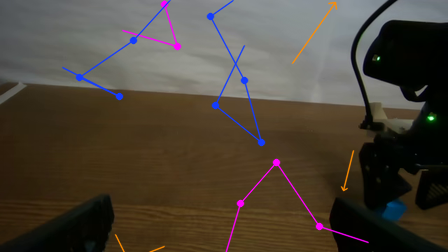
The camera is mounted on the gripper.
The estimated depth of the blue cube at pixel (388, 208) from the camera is 29.9 cm.
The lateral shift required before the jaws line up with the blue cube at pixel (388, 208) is 21.6 cm to the right.
